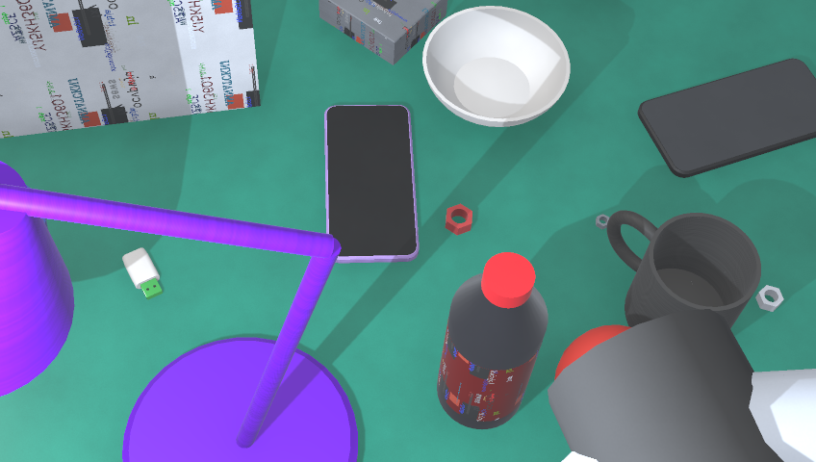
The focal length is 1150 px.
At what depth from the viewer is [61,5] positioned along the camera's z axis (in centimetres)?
78.4

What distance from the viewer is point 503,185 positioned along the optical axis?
2.933 feet

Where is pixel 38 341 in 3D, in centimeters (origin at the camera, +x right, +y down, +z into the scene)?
(-17.2, 5.1, 53.8)

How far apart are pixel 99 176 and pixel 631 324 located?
41.3 cm

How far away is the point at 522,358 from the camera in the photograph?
699 millimetres

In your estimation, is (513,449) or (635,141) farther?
(635,141)

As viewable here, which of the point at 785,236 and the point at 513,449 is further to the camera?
the point at 785,236

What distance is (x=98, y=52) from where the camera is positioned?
2.726ft

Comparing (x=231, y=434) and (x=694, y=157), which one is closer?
(x=231, y=434)

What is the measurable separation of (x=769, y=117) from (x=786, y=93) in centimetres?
3.1

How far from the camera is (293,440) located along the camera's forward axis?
29.90 inches

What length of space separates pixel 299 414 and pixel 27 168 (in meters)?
0.30

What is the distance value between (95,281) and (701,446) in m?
0.54

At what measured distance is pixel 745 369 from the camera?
43.0 centimetres

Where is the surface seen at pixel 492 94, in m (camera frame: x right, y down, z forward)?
(0.068, -0.110, 0.934)

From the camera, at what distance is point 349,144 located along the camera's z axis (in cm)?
89.6

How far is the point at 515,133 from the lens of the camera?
0.92 meters
